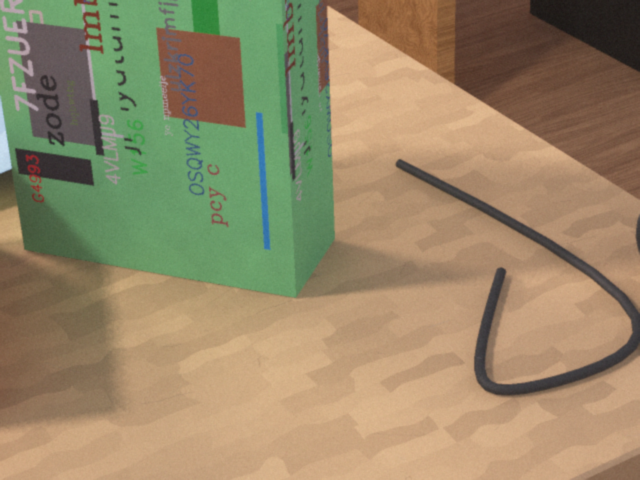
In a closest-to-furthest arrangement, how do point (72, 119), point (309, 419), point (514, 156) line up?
point (309, 419)
point (72, 119)
point (514, 156)

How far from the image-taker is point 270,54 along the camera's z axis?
748 mm

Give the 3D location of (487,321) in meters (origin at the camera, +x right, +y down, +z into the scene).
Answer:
(0.083, 0.041, 0.787)

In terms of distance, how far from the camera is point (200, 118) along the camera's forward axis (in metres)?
0.781

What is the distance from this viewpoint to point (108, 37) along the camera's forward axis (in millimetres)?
775

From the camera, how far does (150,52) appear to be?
2.530 ft

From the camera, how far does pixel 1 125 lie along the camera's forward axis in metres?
0.987

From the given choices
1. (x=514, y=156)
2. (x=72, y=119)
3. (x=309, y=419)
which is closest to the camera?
(x=309, y=419)

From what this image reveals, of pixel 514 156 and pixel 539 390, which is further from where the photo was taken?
pixel 514 156

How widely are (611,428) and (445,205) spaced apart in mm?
212

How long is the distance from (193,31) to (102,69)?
0.058m

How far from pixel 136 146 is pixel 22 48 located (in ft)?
0.247

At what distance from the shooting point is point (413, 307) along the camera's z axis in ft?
2.654

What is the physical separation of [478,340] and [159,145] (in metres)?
0.188

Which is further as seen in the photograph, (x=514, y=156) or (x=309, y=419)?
(x=514, y=156)

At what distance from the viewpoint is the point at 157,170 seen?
807mm

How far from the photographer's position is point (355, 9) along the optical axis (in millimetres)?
3221

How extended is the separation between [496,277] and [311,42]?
15.7 centimetres

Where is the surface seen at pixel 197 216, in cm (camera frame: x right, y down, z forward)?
(-6.3, -1.2, 81.4)

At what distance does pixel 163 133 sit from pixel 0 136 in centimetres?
21.5

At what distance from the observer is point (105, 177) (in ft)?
2.695

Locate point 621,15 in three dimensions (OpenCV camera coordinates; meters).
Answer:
(0.557, -0.415, 2.923)
